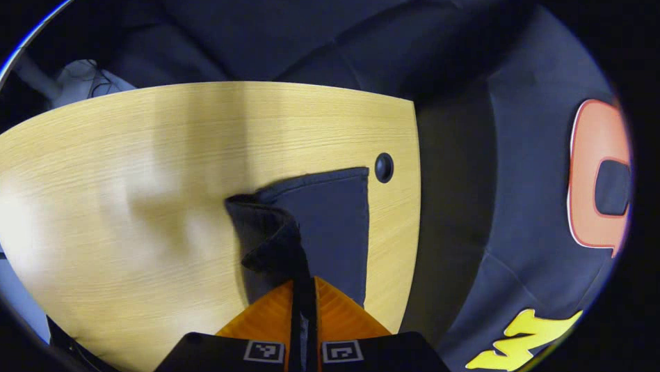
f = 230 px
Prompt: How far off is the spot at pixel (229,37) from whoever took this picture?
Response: 43.3 centimetres

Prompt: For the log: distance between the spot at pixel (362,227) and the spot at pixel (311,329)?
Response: 27.3 centimetres

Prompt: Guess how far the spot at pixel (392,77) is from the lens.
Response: 44.4 centimetres

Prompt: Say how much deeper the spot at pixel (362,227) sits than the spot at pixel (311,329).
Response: 26.6 centimetres

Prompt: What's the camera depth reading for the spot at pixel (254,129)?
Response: 22.8 centimetres

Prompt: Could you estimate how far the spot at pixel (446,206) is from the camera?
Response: 41.6 centimetres

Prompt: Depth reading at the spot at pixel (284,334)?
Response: 7.3 centimetres

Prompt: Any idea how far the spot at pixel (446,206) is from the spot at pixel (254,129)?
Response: 39.4 centimetres

